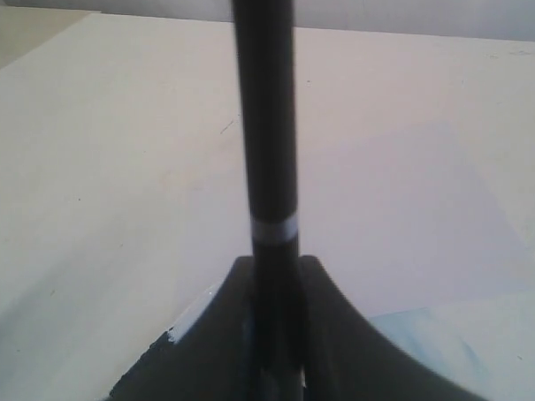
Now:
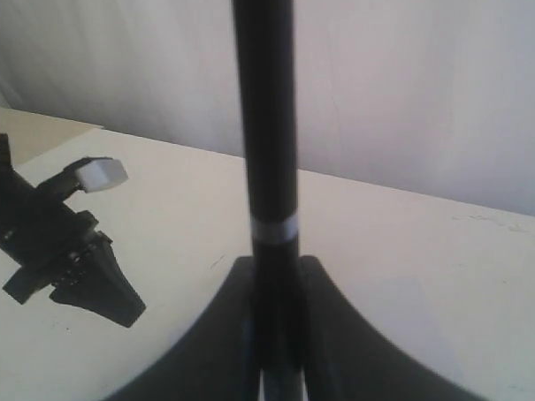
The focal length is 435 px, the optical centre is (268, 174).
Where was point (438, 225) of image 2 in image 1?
[472, 67]
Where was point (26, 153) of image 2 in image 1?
[25, 45]
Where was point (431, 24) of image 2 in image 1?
out of view
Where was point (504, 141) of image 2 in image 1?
out of view
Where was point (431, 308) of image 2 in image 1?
[462, 150]
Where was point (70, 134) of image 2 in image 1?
[67, 22]
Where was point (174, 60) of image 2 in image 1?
out of view
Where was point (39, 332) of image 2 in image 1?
[50, 205]
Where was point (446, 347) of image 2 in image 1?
[479, 186]
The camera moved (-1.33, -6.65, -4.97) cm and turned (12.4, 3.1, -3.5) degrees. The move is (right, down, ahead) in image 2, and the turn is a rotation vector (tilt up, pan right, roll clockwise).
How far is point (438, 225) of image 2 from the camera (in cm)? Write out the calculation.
Same point in image 1: (472, 67)
Lens distortion: small
With the camera's turn undone = (472, 67) rotated by (-12.4, -3.1, 3.5) degrees = (442, 176)
Disparity in y = 176 - 225 = -49 px
Pixels from centre = 176 - 174 = 2 px
Depth = (focal length * move down - pixels from centre * move ahead) / disparity = (435 * (-6.65) - 2 * (-4.97)) / (-49) = (-2892.75 - (-9.94)) / (-49) = -2882.81 / (-49) = 58.8 cm
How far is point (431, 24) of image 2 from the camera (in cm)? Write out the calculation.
Same point in image 1: out of view, so can't triangulate
Estimated depth ~ 59.9 cm
